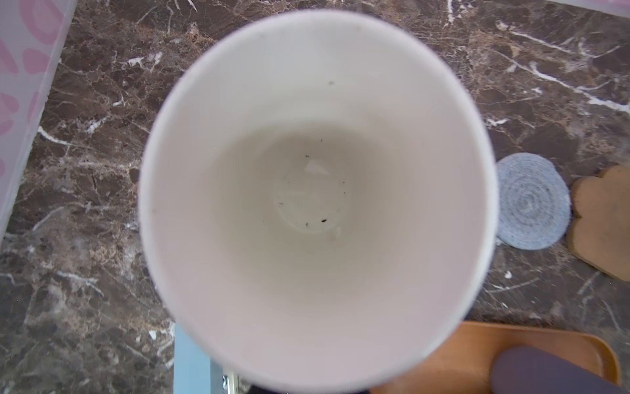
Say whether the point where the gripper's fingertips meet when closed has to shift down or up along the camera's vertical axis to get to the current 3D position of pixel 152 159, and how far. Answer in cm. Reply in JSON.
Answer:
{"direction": "up", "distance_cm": 5.9}

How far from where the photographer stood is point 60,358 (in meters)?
0.25

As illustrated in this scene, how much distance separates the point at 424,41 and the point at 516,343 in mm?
357

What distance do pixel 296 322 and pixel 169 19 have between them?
376mm

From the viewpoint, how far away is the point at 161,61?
280 mm

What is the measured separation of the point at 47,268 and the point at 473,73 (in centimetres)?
56.5

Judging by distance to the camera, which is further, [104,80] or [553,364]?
[104,80]

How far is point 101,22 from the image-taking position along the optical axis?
0.28 meters

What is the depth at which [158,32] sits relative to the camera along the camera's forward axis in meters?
0.28

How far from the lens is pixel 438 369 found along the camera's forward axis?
9.73 inches

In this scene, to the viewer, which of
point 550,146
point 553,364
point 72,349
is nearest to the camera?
point 553,364

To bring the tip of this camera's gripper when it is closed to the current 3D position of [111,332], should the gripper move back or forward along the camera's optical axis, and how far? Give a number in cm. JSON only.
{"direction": "forward", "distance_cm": 15.5}

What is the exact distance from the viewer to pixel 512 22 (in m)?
0.29

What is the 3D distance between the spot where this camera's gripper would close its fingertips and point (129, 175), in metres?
0.28

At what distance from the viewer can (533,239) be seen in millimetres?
259

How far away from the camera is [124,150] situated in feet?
0.88

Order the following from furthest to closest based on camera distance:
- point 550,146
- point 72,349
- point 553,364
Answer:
point 550,146, point 72,349, point 553,364

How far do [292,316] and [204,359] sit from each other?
0.18m

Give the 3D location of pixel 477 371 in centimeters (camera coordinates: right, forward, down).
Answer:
(19.2, 24.8, 18.4)

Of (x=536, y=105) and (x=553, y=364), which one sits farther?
(x=536, y=105)

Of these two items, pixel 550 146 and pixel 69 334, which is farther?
pixel 550 146

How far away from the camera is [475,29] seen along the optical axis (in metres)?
0.29

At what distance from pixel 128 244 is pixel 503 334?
0.44 meters

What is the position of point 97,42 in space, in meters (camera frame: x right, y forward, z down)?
(-0.268, 0.282, -0.185)

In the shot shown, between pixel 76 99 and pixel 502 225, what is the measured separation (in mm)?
538

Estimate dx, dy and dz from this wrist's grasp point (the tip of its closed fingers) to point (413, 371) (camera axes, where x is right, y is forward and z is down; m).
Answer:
(0.121, 0.152, 0.132)

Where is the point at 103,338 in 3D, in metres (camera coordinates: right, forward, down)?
(-0.229, 0.248, 0.149)
